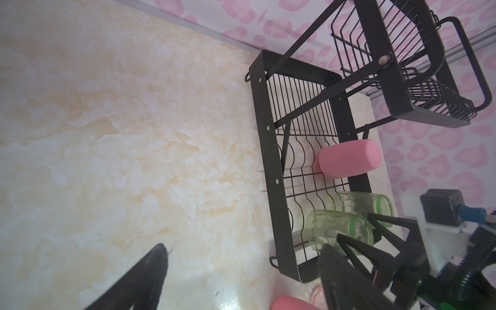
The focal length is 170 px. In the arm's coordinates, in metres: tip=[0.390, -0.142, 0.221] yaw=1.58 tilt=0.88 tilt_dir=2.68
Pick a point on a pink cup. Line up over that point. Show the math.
Pink cup: at (350, 158)
Spot straight below the gripper: (175, 227)
Offset right in the image ≈ 0.324 m
Offset up in the image ≈ 0.119 m
Image right, in the arm's axes = (cos(yaw), sin(yaw)) = (cos(1.58), sin(1.58)) = (-0.009, 1.000)
Image up, in the arm's axes = (-sin(yaw), cos(yaw)) = (-1.000, -0.009)
Move = offset right * image right + offset up * image up = 0.324 * (-0.009, 1.000) + 0.119 * (-1.000, -0.009) = (-0.122, 0.323) m
Goal = tip + move = (0.390, -0.142) + (-0.122, 0.323) = (0.268, 0.181) m
Distance to move = sqrt((-0.122)^2 + 0.323^2) = 0.345 m
Lined up before moving (within 0.02 m)? 0.345 >= 0.02, so no
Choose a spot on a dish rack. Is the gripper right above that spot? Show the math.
Dish rack: at (385, 35)
Spot straight below the gripper: (175, 227)
Offset right in the image ≈ 0.145 m
Offset up in the image ≈ 0.180 m
Image right, in the arm's axes = (cos(yaw), sin(yaw)) = (cos(1.58), sin(1.58)) = (-0.009, 1.000)
Image up, in the arm's axes = (-sin(yaw), cos(yaw)) = (-1.000, -0.009)
Move = offset right * image right + offset up * image up = 0.145 * (-0.009, 1.000) + 0.180 * (-1.000, -0.009) = (-0.181, 0.143) m
Goal = tip + move = (0.390, -0.142) + (-0.181, 0.143) = (0.209, 0.001) m
Distance to move = sqrt((-0.181)^2 + 0.143^2) = 0.231 m
Lined up (within 0.02 m)? 0.231 >= 0.02, so no
